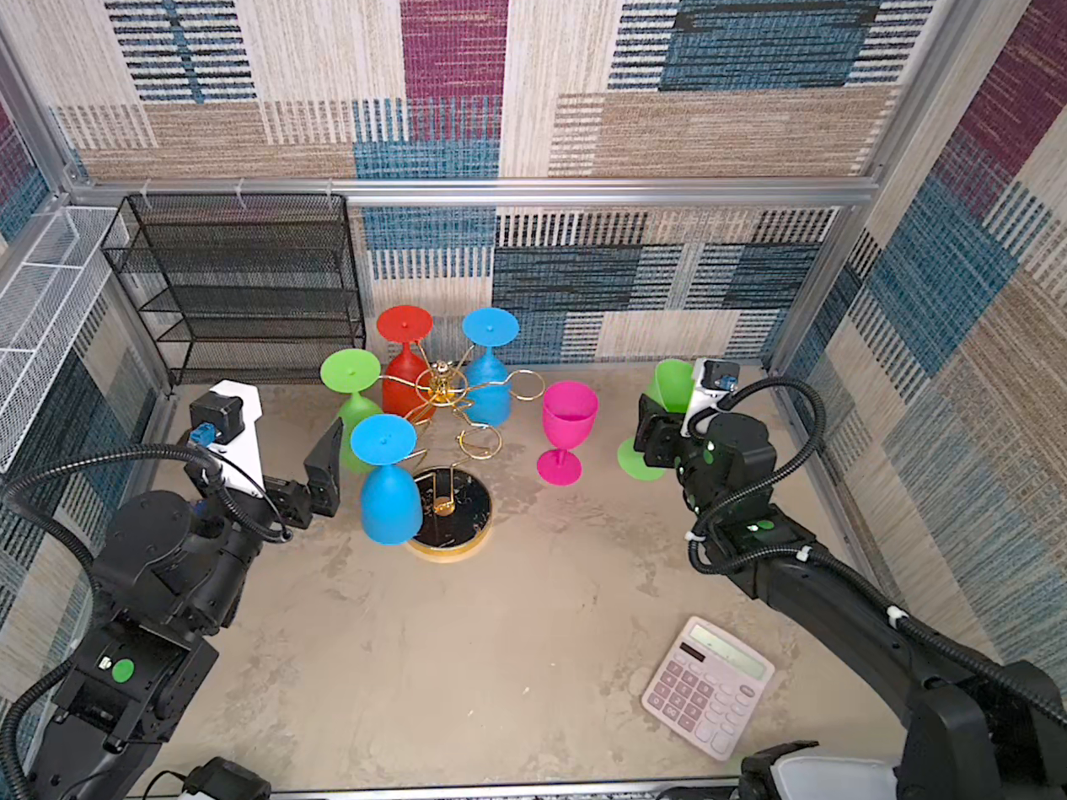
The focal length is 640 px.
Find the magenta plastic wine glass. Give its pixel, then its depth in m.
(569, 410), 0.956 m
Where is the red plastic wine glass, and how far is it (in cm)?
(405, 387), 79.7 cm
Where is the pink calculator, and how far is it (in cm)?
(705, 668), 84.5 cm
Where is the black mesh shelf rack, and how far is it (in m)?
(197, 272), 1.090 m
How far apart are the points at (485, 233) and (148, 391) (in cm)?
70.5
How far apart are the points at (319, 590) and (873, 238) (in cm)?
100.1
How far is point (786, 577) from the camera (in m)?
0.575
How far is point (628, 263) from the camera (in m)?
1.106
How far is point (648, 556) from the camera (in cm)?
97.1
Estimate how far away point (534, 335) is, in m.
1.218
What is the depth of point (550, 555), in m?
0.985
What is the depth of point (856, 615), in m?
0.513
